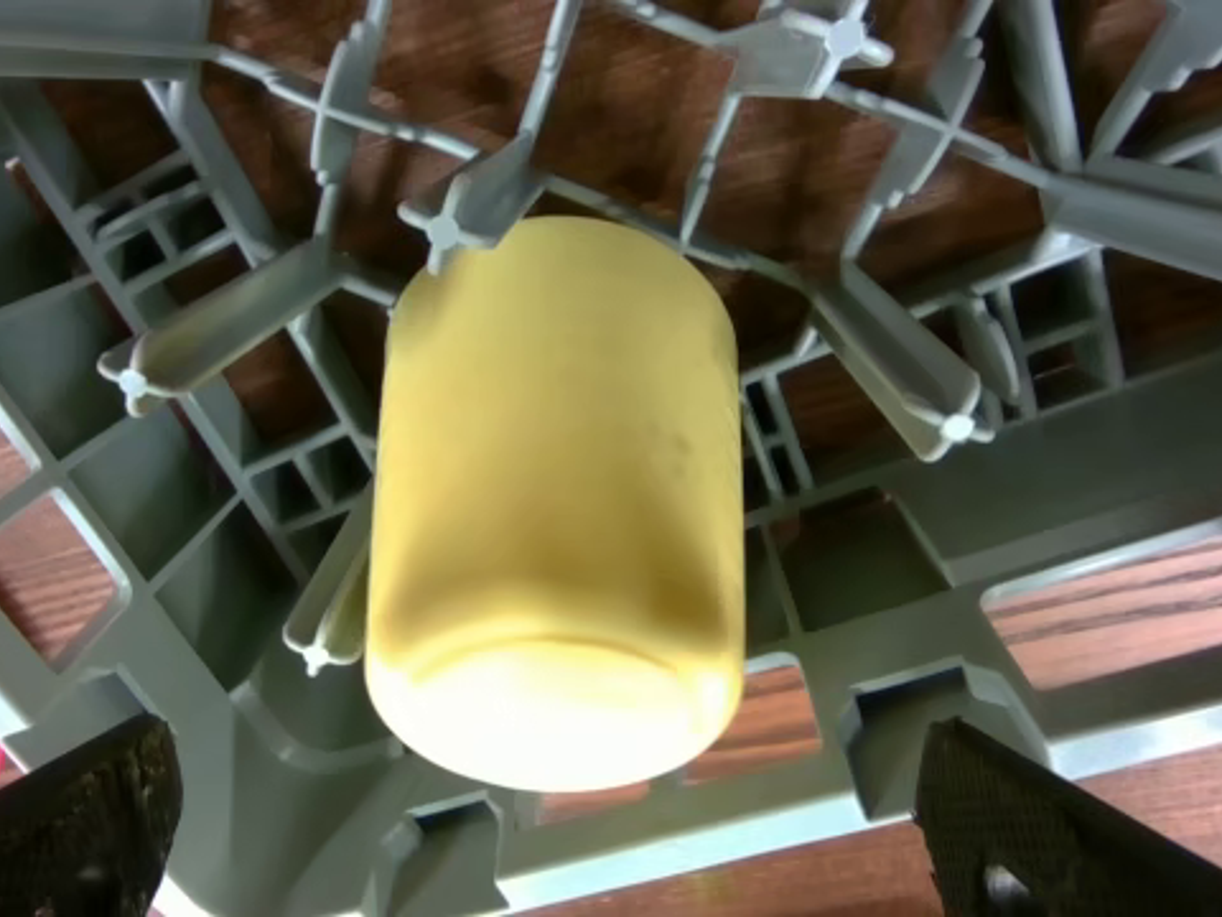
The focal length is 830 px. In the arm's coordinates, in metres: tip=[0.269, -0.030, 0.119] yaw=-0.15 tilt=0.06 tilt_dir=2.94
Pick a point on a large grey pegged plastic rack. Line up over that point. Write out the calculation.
Large grey pegged plastic rack: at (1045, 492)
Going straight down, the gripper lands at: (556, 640)
Gap right in the picture ≈ 0.097 m
Gap up in the picture ≈ -0.005 m (measured parallel to the ground, though from here the point appears above the landing spot)
Picture right, in the arm's axes = (cos(yaw), sin(yaw)) = (cos(-0.15), sin(-0.15)) = (0.989, -0.149)
Picture up, in the arm's axes = (-sin(yaw), cos(yaw)) = (0.149, 0.989)
Move = gap right × picture right + gap up × picture up = 0.097 × (0.989, -0.149) + (-0.005) × (0.149, 0.989) = (0.095, -0.019) m
New position = tip + move = (0.269, -0.030) + (0.095, -0.019) = (0.364, -0.049) m
Distance to move = √(0.095² + (-0.019)²) = 0.097 m
Lined up to begin with (within 0.02 m)? 0.097 ≥ 0.02, so no
